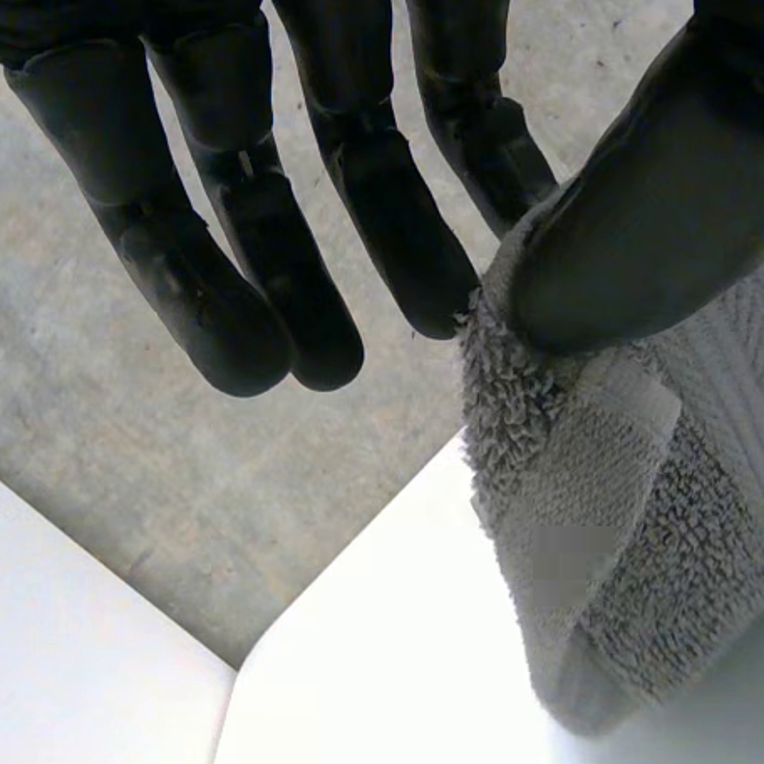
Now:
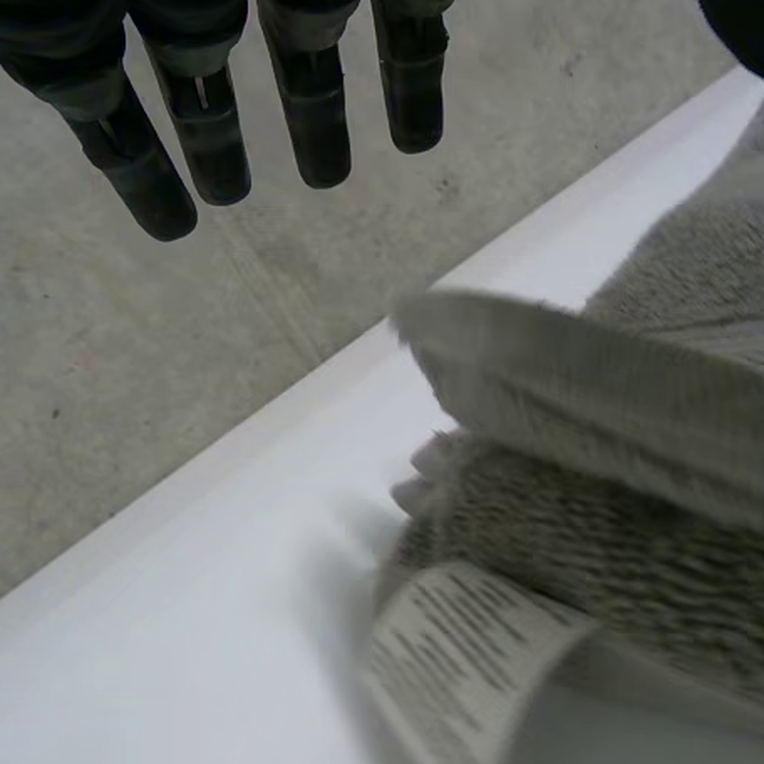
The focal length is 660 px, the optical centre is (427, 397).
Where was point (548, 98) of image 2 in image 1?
out of view
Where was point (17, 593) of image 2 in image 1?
[412, 489]
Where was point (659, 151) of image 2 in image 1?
out of view
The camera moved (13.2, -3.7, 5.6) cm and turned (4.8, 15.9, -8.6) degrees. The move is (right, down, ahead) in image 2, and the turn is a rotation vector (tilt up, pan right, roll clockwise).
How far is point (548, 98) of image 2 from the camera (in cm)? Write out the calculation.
In image 1: out of view, so can't triangulate
Depth by eye ≈ 70.8 cm
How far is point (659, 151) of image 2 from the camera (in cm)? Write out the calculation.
In image 1: out of view, so can't triangulate
Depth by eye ≈ 67.3 cm
